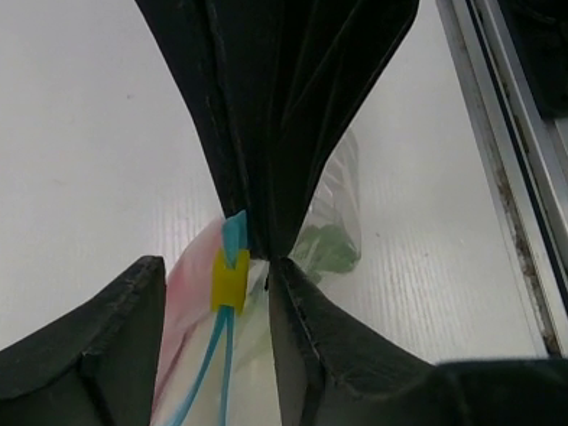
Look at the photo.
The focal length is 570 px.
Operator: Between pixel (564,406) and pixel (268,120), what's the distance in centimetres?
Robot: 9.9 cm
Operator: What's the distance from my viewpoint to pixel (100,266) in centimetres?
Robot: 35.1 cm
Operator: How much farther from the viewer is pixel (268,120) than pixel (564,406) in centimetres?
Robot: 9.2 cm
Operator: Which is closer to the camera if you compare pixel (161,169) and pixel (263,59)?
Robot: Pixel (263,59)
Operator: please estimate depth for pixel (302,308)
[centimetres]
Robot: 10.5 cm
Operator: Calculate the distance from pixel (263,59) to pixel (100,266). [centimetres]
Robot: 26.8 cm
